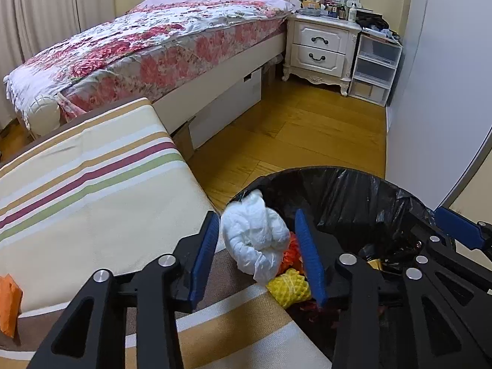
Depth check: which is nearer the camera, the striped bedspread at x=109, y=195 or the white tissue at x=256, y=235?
The white tissue.
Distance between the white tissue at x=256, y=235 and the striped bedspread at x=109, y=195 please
About 5.3 inches.
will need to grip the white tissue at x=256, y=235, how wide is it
About 1.3 inches.
